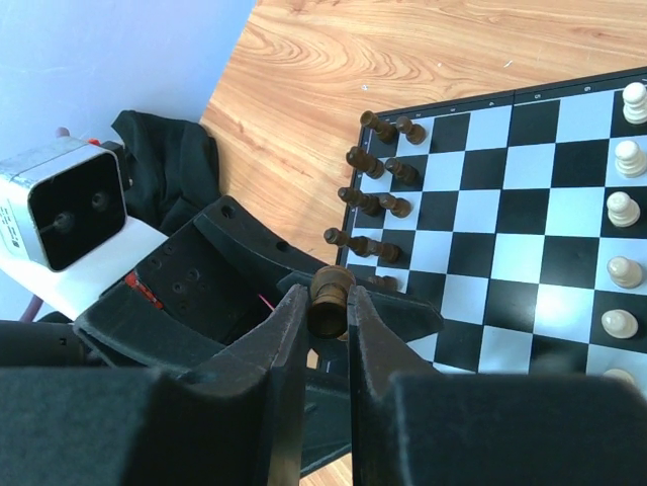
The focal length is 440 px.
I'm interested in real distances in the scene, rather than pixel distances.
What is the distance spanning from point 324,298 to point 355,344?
0.05 meters

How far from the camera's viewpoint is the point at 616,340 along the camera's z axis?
9.15 inches

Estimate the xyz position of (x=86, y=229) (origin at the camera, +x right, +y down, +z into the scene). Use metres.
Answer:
(-0.098, -0.006, 0.185)

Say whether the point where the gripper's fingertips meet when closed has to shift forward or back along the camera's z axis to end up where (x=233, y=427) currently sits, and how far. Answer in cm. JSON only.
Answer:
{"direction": "back", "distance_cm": 10.0}

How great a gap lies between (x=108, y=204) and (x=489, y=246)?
23.1 centimetres

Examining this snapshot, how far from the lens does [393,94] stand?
405 millimetres

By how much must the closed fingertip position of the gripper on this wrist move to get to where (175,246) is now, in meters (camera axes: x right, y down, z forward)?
(-0.070, -0.017, 0.053)

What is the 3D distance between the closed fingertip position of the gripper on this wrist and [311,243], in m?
0.29

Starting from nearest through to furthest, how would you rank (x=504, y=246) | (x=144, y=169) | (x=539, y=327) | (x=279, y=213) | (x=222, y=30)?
1. (x=539, y=327)
2. (x=504, y=246)
3. (x=279, y=213)
4. (x=144, y=169)
5. (x=222, y=30)

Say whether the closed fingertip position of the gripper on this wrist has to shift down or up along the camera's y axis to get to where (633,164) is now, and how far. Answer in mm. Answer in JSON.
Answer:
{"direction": "up", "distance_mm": 63}

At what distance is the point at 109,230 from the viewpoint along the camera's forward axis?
0.20m

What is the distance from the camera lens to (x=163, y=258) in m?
0.20

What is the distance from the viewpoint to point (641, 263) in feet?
0.76

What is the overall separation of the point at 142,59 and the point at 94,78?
2.62 inches

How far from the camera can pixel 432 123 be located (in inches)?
13.73

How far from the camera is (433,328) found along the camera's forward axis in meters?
0.18

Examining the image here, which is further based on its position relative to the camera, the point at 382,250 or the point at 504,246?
the point at 382,250

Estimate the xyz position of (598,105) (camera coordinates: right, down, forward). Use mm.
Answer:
(175, -87, 265)

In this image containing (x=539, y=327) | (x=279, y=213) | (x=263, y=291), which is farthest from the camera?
(x=279, y=213)

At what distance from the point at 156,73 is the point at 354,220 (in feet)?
1.37

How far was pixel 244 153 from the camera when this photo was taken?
0.55 meters

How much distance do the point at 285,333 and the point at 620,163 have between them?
238 mm

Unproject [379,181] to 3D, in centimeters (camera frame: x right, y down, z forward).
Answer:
(4.9, -5.3, 37.2)

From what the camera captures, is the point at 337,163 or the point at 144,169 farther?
the point at 144,169

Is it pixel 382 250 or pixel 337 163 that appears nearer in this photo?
pixel 382 250

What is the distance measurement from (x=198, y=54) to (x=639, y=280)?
618mm

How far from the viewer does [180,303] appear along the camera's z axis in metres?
0.19
